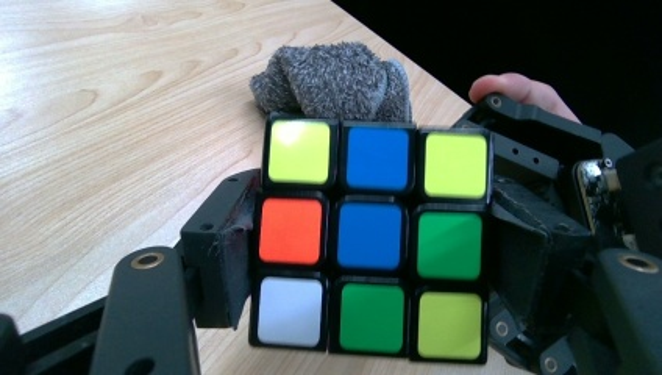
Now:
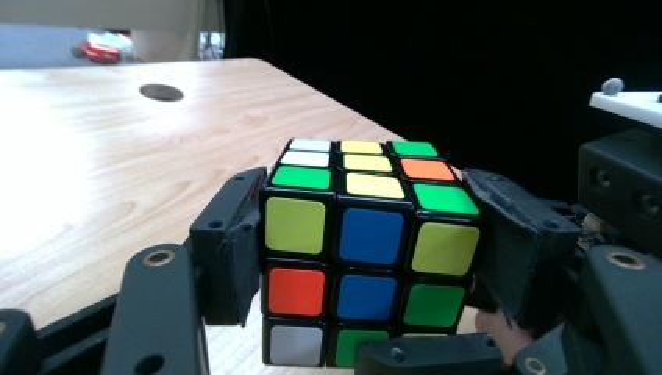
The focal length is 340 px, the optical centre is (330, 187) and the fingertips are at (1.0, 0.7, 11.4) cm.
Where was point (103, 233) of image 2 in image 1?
[63, 125]
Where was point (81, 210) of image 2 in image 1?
[30, 94]
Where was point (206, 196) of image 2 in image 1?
[182, 89]
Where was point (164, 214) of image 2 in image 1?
[135, 108]
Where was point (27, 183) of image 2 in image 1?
out of view
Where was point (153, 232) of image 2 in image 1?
[124, 127]
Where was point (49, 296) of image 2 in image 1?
[9, 193]
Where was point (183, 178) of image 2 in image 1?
[153, 67]
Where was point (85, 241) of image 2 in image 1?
[41, 132]
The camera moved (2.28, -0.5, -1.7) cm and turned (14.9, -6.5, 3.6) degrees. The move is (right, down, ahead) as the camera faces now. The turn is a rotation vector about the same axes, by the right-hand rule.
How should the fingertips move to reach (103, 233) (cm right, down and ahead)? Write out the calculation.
Match in image 1: (63, 125)
Lens distortion: small
With the camera's turn undone = (63, 125) rotated by (-14.9, 6.5, -3.6) degrees = (122, 230)
Parallax in x = 122 − 103 = 19 px
Pixels from centre = 122 − 330 = -208 px
Depth = (focal length × move right − pixels from centre × move ahead) / parallax = (340 × 2.28 − (-208) × (-1.7)) / 19 = (775.2 − 353.6) / 19 = 421.6 / 19 = 22.2 cm
Right of the camera ≈ -15.0 cm
Down from the camera ≈ 3.0 cm
Offset = (right, down, depth) − fingertips = (-15.0, 3.0, 22.2) − (1.0, 0.7, 11.4) = (-16.0, 2.3, 10.8) cm
Between the fingers? no
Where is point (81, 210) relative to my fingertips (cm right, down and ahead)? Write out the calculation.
Match in image 1: (30, 94)
Lens distortion: small
With the camera's turn undone = (30, 94) rotated by (-14.9, 6.5, -3.6) degrees = (97, 204)
Parallax in x = 97 − 81 = 16 px
Pixels from centre = 97 − 330 = -233 px
Depth = (focal length × move right − pixels from centre × move ahead) / parallax = (340 × 2.28 − (-233) × (-1.7)) / 16 = (775.2 − 396.1) / 16 = 379.1 / 16 = 23.7 cm
Right of the camera = (x − centre x) × depth / focal length = (81 − 330) × 23.7 / 340 = -17.4 cm
Down from the camera = (y − centre y) × depth / focal length = (210 − 187) × 23.7 / 340 = 1.6 cm
Offset = (right, down, depth) − fingertips = (-17.4, 1.6, 23.7) − (1.0, 0.7, 11.4) = (-18.4, 0.9, 12.3) cm
Between the fingers? no
